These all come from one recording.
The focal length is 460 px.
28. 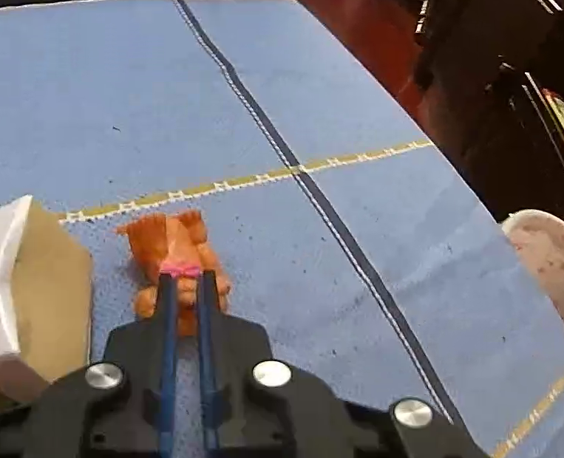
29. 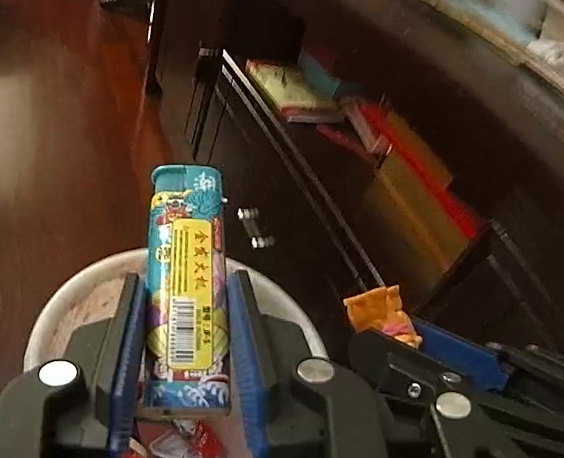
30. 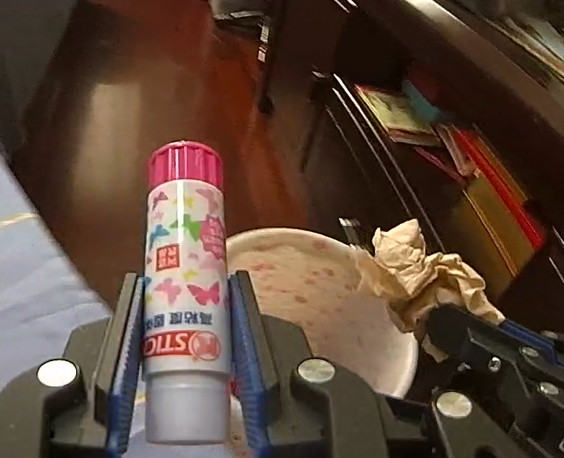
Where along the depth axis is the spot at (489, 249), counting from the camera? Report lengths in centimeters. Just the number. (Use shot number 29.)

38.5

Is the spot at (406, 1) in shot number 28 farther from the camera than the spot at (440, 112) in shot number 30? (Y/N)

Y

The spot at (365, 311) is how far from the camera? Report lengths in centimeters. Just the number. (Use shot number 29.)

19.0

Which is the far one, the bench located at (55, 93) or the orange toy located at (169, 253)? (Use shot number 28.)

bench

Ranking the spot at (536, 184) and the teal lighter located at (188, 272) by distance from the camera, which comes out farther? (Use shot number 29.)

spot at (536, 184)

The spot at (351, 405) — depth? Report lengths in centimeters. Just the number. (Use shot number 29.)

7.6

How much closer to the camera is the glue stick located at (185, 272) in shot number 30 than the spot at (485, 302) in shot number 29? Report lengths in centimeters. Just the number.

27.7

